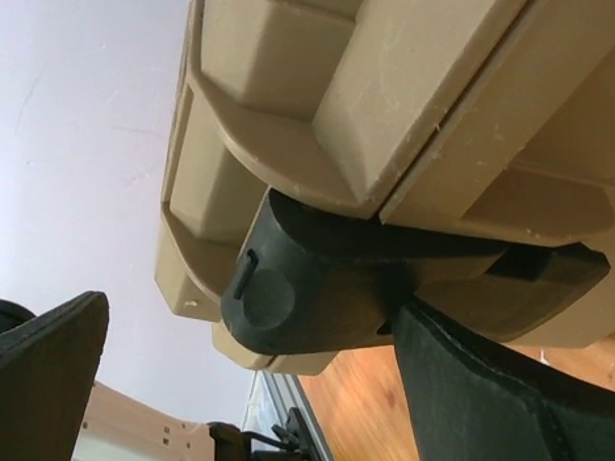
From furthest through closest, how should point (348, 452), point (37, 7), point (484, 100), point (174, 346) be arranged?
point (174, 346) → point (37, 7) → point (348, 452) → point (484, 100)

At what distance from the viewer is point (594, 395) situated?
8.0 centimetres

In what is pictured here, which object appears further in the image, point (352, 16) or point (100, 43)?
point (100, 43)

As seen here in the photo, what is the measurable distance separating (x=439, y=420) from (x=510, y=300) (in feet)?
0.18

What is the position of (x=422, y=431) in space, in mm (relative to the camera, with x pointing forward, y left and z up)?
(124, -28, -48)

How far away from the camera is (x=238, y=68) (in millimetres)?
116

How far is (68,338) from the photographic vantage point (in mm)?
119

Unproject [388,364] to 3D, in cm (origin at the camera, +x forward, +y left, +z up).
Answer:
(45.4, -7.1, -11.8)

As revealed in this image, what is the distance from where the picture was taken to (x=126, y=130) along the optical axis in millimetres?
707

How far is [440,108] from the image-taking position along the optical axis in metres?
0.10

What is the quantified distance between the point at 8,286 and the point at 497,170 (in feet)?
2.57

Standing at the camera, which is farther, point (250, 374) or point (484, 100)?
point (250, 374)

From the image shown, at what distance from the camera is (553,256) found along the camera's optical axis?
142 millimetres

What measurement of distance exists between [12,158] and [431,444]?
2.381 ft

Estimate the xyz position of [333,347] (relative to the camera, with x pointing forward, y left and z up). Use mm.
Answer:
(142, -7, -32)

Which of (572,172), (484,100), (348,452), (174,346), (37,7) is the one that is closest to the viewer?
(484,100)

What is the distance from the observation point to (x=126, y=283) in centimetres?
76.5

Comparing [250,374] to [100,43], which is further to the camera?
[250,374]

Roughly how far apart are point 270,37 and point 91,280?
727mm

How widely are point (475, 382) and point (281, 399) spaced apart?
2.148 feet

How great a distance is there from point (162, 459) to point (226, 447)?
0.08 m

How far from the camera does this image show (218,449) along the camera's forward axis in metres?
0.49

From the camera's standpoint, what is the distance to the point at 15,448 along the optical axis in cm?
9.3
